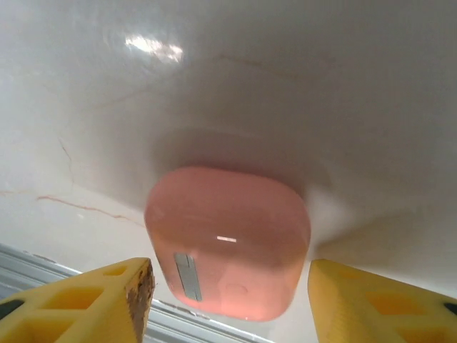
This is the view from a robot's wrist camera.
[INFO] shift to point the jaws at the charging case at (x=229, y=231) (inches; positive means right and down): +0.0, -1.2
